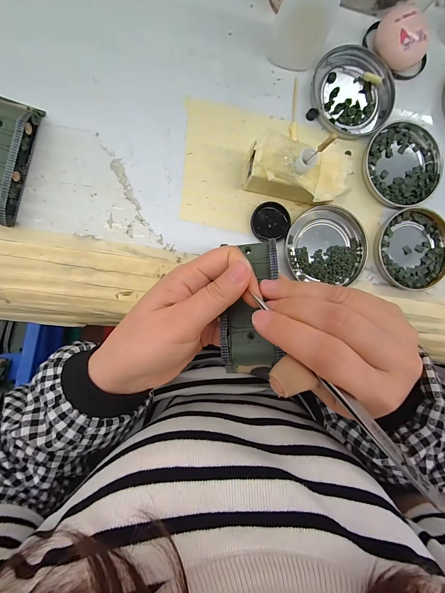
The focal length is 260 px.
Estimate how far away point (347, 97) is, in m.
0.240
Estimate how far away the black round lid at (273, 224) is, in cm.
24.0
